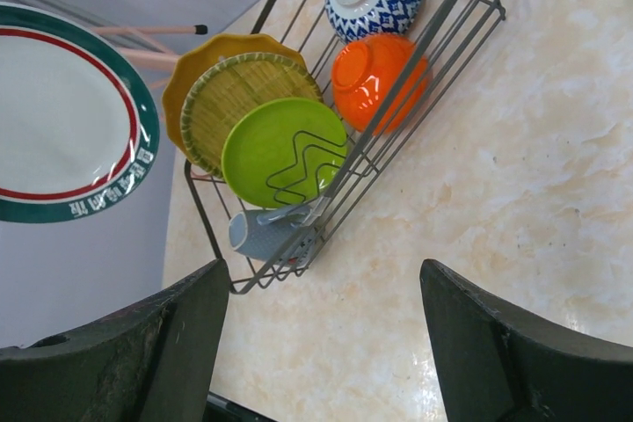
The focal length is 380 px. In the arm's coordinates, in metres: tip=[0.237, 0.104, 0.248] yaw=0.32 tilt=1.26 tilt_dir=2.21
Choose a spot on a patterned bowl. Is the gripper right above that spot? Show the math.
Patterned bowl: pixel (359, 18)
Spot straight below the gripper: (527, 291)
Offset right in the image ≈ -0.113 m
Offset up in the image ≈ 0.291 m
Image right, in the arm's axes = (cos(yaw), sin(yaw)) = (cos(0.32), sin(0.32)) = (0.949, 0.315)
Image up, in the arm's axes = (-sin(yaw), cos(yaw)) = (-0.315, 0.949)
Move = offset right × image right + offset up × image up = -0.113 × (0.949, 0.315) + 0.291 × (-0.315, 0.949) = (-0.199, 0.241) m
Target = tip + move = (0.237, 0.104) + (-0.199, 0.241) = (0.038, 0.345) m
Distance to move = √((-0.199)² + 0.241²) = 0.313 m
Lined up (within 0.02 m)? 0.313 ≥ 0.02, so no
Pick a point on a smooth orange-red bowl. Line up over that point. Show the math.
Smooth orange-red bowl: pixel (369, 63)
Spot straight below the gripper: (527, 291)
Offset right in the image ≈ -0.093 m
Offset up in the image ≈ 0.218 m
Image right, in the arm's axes = (cos(yaw), sin(yaw)) = (cos(0.32), sin(0.32)) = (0.949, 0.315)
Image up, in the arm's axes = (-sin(yaw), cos(yaw)) = (-0.315, 0.949)
Move = offset right × image right + offset up × image up = -0.093 × (0.949, 0.315) + 0.218 × (-0.315, 0.949) = (-0.157, 0.178) m
Target = tip + move = (0.237, 0.104) + (-0.157, 0.178) = (0.080, 0.282) m
Distance to move = √((-0.157)² + 0.178²) = 0.237 m
Lined up to begin with (within 0.02 m)? 0.237 ≥ 0.02, so no
